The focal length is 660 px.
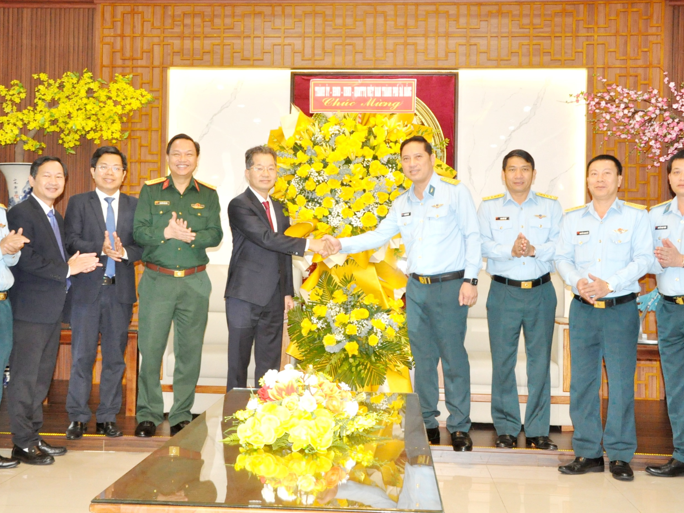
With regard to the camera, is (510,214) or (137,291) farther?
(137,291)

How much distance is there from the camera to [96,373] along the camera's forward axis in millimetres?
5851

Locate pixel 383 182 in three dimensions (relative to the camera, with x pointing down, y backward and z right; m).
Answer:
(-0.41, -3.66, 0.23)

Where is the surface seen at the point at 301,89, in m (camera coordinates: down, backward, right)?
(-1.49, -5.94, -0.37)

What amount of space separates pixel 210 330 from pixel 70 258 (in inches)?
50.9

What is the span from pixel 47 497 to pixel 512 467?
7.95 ft

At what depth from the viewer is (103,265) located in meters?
3.90

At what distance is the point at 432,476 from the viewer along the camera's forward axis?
6.36ft

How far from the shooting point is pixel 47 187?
3673 millimetres

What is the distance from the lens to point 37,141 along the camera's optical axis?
571 cm

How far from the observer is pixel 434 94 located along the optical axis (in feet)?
19.4

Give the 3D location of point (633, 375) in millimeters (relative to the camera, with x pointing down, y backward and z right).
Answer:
(621, -3533, 1524)

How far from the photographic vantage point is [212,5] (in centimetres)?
590

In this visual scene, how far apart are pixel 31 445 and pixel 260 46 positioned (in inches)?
152

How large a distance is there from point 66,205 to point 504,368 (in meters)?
4.23

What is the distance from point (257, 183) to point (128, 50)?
9.38ft

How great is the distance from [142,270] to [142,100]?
1.51 meters

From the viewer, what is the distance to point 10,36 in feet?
19.8

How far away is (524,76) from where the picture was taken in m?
5.92

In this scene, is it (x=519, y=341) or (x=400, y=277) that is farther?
(x=519, y=341)

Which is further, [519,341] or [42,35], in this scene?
[42,35]

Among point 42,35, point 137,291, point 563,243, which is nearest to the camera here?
point 563,243

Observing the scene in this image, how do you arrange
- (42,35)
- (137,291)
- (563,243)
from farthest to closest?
1. (42,35)
2. (137,291)
3. (563,243)
